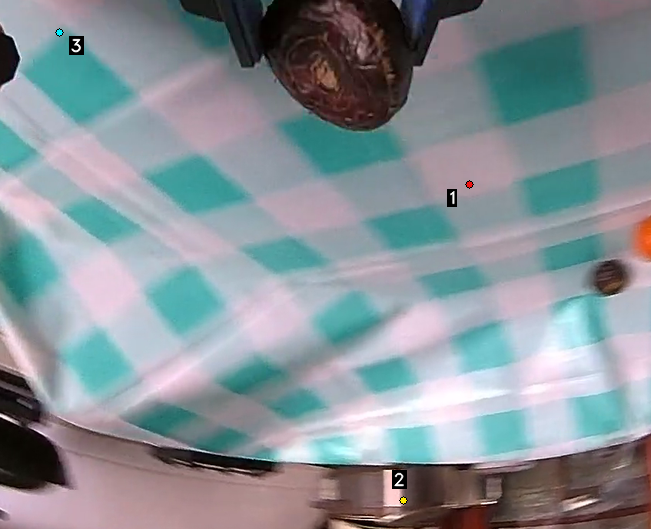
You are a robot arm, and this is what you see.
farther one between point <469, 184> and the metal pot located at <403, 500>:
metal pot located at <403, 500>
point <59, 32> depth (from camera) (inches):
7.7
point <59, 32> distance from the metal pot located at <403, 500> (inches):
44.2
